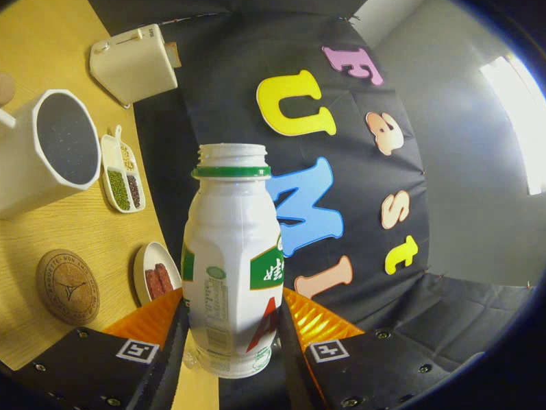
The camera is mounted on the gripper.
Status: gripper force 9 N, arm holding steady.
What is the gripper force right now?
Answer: 9 N
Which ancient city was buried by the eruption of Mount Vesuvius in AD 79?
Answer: Pompeii
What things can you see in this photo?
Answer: There is a white bottle, a white mug, a round coaster, a toaster, a divided dish, a small bowl and colourful letters.
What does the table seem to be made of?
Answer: The table seems to be made of light-coloured wood.
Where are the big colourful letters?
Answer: The colourful letters are on the black sheet behind the table.
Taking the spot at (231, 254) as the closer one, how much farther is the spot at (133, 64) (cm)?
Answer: 22.4 centimeters
